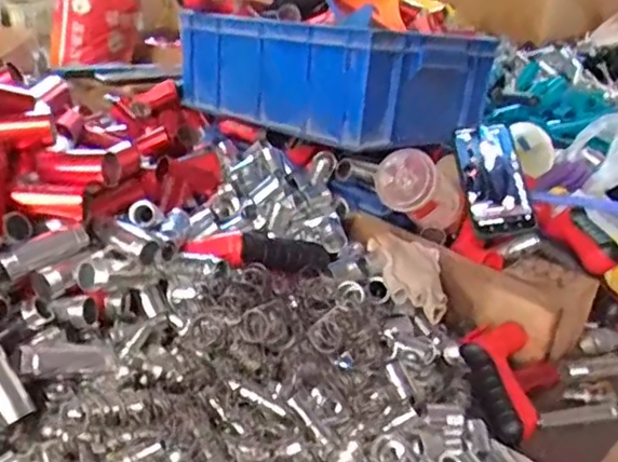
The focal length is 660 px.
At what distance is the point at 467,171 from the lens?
2.697 feet

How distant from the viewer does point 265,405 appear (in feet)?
1.691

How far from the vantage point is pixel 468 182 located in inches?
31.84

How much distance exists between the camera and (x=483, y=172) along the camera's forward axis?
81.6cm

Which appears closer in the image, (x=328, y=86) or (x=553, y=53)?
(x=328, y=86)

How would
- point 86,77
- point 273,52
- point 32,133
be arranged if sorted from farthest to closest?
point 86,77 > point 273,52 > point 32,133

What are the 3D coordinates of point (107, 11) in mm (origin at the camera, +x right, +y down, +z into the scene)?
(-803, -875, 2644)

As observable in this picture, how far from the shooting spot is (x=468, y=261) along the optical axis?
2.415 feet

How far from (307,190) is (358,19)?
20.3 cm

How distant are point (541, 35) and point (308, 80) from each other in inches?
54.69

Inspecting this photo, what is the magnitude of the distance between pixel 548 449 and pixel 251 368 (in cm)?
29.5

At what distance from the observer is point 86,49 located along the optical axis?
2684 mm

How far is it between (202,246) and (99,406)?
175mm

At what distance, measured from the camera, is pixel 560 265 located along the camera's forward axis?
2.548 ft

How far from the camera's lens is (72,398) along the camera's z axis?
0.469 metres

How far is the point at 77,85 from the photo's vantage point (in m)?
1.152

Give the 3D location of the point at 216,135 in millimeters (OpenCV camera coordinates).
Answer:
(-132, -137, 945)

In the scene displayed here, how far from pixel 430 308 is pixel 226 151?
0.375 m

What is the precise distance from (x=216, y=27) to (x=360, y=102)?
0.288 meters

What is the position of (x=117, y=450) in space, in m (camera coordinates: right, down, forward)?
(-0.130, 0.149, 0.442)

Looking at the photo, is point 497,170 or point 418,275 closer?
point 418,275

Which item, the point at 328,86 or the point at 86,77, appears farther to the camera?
the point at 86,77

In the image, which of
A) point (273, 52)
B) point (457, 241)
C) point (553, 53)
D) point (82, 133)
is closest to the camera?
point (82, 133)
